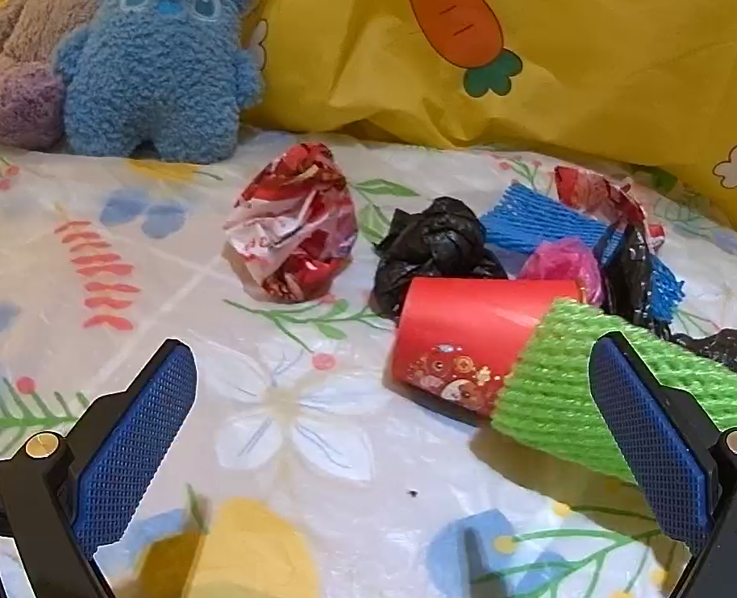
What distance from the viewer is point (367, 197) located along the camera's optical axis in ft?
1.274

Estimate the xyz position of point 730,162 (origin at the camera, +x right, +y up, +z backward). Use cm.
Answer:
(38.6, 12.8, -40.5)

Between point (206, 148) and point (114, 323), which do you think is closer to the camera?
point (114, 323)

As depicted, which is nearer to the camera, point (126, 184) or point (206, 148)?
point (126, 184)

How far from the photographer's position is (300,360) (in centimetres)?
24.9

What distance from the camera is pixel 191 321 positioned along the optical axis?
0.256 metres

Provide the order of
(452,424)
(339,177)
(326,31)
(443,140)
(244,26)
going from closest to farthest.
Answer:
(452,424) < (339,177) < (326,31) < (244,26) < (443,140)

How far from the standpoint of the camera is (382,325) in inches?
11.16

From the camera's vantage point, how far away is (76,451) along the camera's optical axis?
76 mm

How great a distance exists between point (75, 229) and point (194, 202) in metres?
0.093

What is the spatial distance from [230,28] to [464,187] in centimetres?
26.4

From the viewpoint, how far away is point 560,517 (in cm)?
19.0

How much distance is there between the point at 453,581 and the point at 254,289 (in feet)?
0.642

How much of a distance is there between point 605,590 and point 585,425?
7.7 cm

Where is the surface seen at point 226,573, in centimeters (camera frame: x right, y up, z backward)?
(-5.1, -10.1, -15.2)

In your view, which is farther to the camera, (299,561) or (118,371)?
(118,371)

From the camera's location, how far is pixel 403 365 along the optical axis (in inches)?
8.95

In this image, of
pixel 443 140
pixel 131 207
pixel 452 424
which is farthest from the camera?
pixel 443 140

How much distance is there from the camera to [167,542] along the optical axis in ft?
0.509

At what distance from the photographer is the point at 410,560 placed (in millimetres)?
169

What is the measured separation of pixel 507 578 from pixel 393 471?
0.067m

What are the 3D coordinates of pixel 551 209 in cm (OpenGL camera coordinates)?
(14.2, 6.7, -35.9)

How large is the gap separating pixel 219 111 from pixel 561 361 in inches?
13.89
